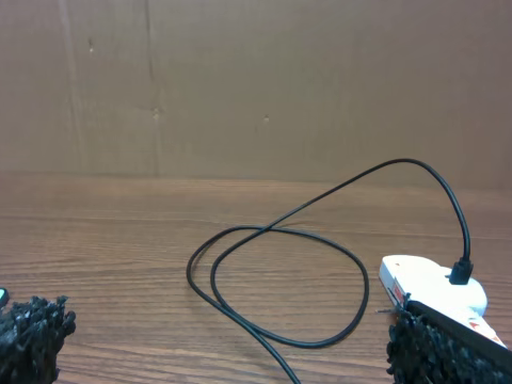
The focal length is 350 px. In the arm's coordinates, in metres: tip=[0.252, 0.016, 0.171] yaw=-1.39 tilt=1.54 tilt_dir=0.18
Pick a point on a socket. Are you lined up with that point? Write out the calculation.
Socket: at (432, 283)
Going straight down, the gripper lands: below the image
Offset right in the image ~ 0.174 m
Offset up in the image ~ 0.163 m
Image right, in the arm's axes = (cos(yaw), sin(yaw)) = (cos(-1.39), sin(-1.39)) = (0.180, -0.984)
Image up, in the arm's axes = (-sin(yaw), cos(yaw)) = (0.984, 0.180)
Move = offset right * image right + offset up * image up = 0.174 * (0.180, -0.984) + 0.163 * (0.984, 0.180) = (0.192, -0.142) m
New position = tip + move = (0.252, 0.016) + (0.192, -0.142) = (0.444, -0.126) m
Distance to move = sqrt(0.192**2 + (-0.142)**2) = 0.239 m
Lined up (within 0.02 m)? 0.239 >= 0.02, so no
